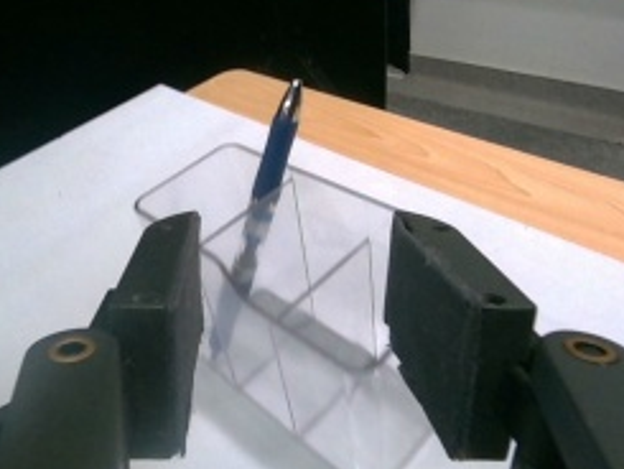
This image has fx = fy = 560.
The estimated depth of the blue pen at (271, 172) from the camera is 23.9cm.
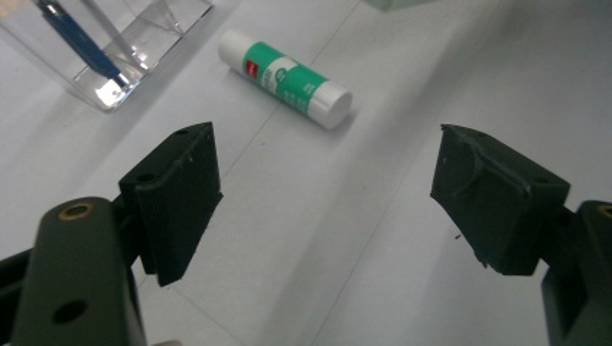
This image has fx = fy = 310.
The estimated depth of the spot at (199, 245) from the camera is 17.3cm.
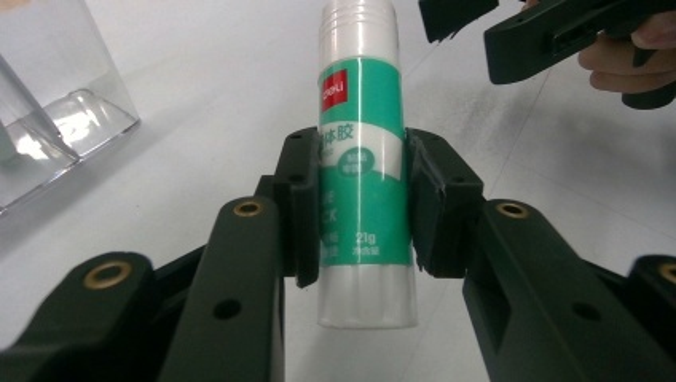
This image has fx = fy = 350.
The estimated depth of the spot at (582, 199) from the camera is 20.8cm.
